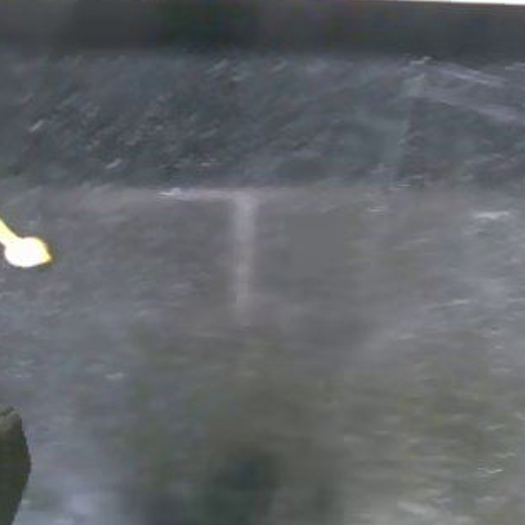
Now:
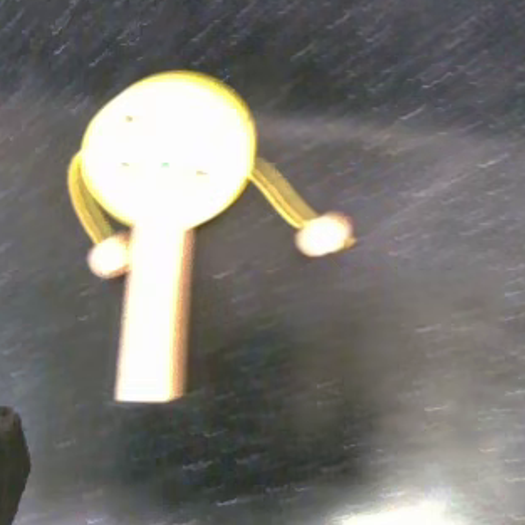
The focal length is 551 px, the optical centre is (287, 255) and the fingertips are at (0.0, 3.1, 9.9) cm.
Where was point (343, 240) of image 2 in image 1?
[43, 255]
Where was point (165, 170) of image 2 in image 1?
out of view
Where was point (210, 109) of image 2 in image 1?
out of view
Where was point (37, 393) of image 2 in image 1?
out of view
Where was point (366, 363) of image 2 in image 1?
[59, 344]
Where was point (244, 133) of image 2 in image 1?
out of view
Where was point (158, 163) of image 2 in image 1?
out of view
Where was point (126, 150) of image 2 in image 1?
out of view
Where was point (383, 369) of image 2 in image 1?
[72, 348]
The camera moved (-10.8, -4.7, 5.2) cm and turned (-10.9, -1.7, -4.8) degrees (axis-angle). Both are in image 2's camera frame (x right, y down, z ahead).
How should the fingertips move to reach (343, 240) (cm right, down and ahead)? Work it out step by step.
Same point in image 1: (43, 255)
Lens distortion: small
Without the rotation = (43, 255) rotated by (10.9, 1.7, 4.8) degrees = (63, 130)
Shift in x = 63 − 343 = -280 px
Pixels from centre = 63 − 287 = -224 px
Depth = (focal length × move right − pixels from centre × move ahead) / shift = (551 × (-10.8) − (-224) × 5.2) / (-280) = (-5950.8 − (-1164.8)) / (-280) = -4786 / (-280) = 17.1 cm
Right of the camera = (x − centre x) × depth / focal length = (343 − 287) × 17.1 / 551 = 1.7 cm
Down from the camera = (y − centre y) × depth / focal length = (240 − 255) × 17.1 / 551 = -0.5 cm
Offset = (right, down, depth) − fingertips = (1.7, -0.5, 17.1) − (0.0, 3.1, 9.9) = (1.7, -3.6, 7.2) cm
Between the fingers? no
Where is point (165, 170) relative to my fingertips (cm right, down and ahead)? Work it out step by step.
Same point in image 1: out of view, so can't triangulate
Depth ≈ 15.9 cm
Right of the camera = (x − centre x) × depth / focal length = (165 − 287) × 15.9 / 551 = -3.5 cm
Down from the camera = (y − centre y) × depth / focal length = (170 − 255) × 15.9 / 551 = -2.5 cm
Offset = (right, down, depth) − fingertips = (-3.5, -2.5, 15.9) − (0.0, 3.1, 9.9) = (-3.5, -5.6, 6.0) cm
Between the fingers? no
